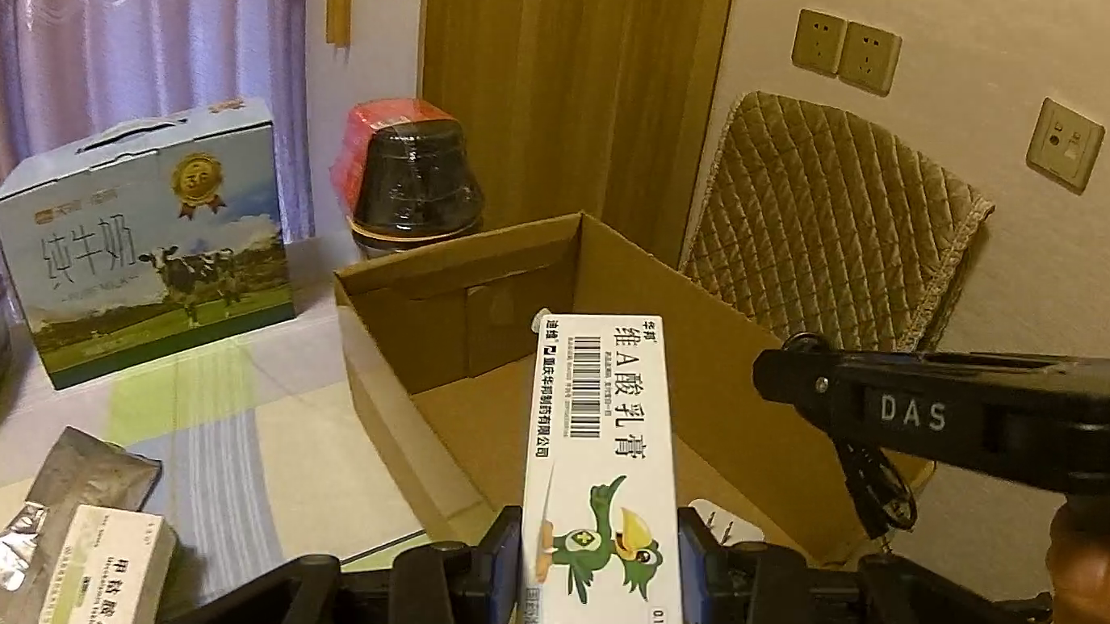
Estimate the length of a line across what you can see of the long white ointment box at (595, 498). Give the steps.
Real span ~ 3.8 cm
Endpoints: (523, 498), (676, 498)
Span in pixels = 676 - 523 = 153 px
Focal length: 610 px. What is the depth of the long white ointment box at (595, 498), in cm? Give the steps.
Distance from the camera = focal length * real span / span in pixels = 610 * 3.8 / 153 = 15.2 cm
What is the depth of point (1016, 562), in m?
0.713
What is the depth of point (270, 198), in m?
0.451
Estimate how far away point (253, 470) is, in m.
0.389
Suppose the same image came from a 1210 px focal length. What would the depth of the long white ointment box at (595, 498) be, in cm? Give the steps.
Distance from the camera = focal length * real span / span in pixels = 1210 * 3.8 / 153 = 30.1 cm
